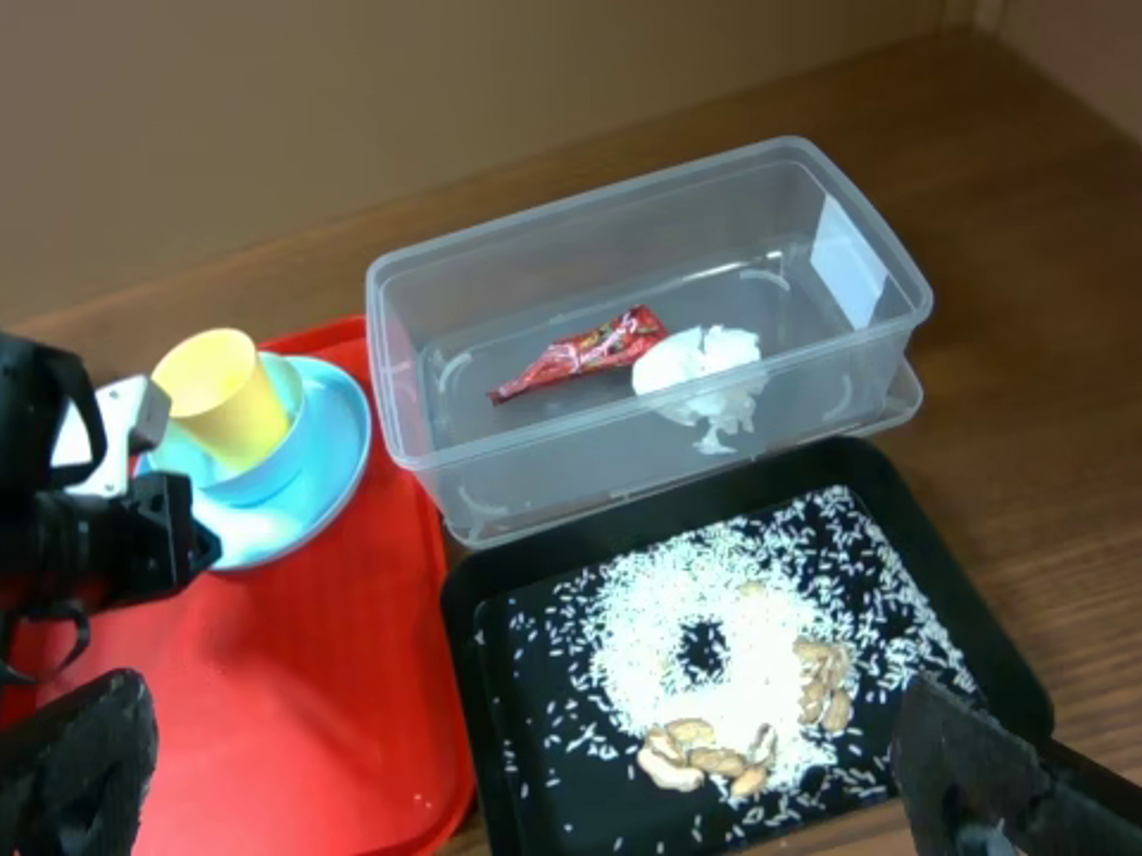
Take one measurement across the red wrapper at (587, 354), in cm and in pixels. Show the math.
Real size ≈ 13.1 cm
Edges: (491, 396), (660, 324)
Size in the image = sqrt((660 - 491)^2 + (396 - 324)^2) = 184 px
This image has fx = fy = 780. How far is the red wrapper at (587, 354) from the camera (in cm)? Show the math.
Depth = focal length * real size / size in the image = 780 * 13.1 / 184 = 55.5 cm
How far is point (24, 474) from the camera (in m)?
0.34
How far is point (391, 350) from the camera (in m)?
0.49
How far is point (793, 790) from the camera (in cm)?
38.1
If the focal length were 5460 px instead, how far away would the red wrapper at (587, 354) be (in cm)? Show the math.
Depth = focal length * real size / size in the image = 5460 * 13.1 / 184 = 388.7 cm
